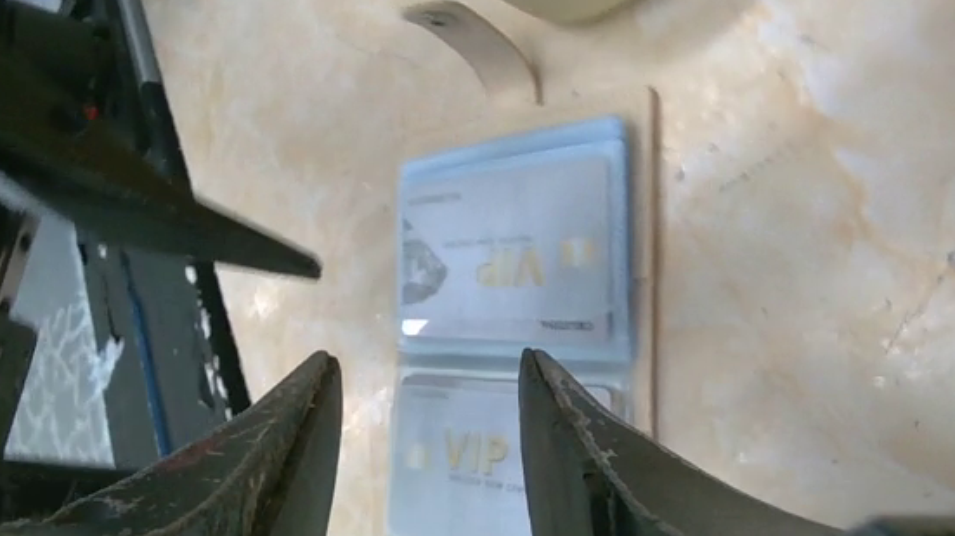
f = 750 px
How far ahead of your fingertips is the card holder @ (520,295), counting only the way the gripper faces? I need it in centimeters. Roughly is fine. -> 6 cm
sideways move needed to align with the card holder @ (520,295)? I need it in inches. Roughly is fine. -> 1 in to the right
